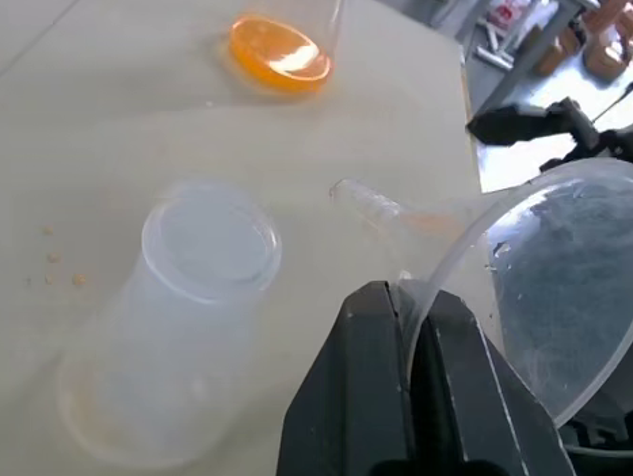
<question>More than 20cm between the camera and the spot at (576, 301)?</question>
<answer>no</answer>
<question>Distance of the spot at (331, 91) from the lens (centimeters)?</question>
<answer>46.6cm</answer>
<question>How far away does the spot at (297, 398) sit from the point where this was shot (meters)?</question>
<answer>0.068m</answer>
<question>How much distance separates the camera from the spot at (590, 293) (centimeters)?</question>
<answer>12.4cm</answer>
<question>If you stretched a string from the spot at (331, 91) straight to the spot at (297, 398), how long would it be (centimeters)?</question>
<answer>42.4cm</answer>
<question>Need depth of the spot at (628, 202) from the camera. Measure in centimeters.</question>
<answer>11.0cm</answer>
